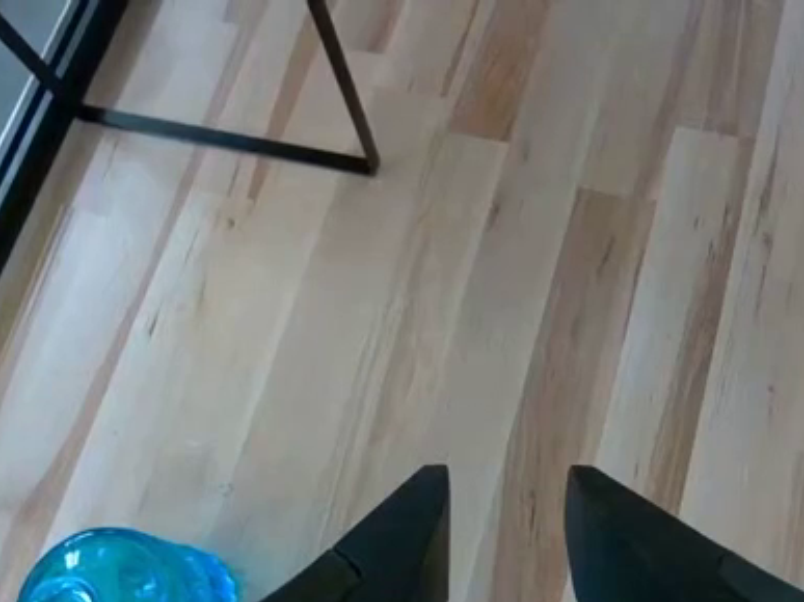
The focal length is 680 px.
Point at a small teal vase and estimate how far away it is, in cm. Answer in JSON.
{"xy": [125, 582], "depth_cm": 26.4}
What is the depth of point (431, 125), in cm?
39.3
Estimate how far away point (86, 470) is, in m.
0.362
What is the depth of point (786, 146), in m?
0.365
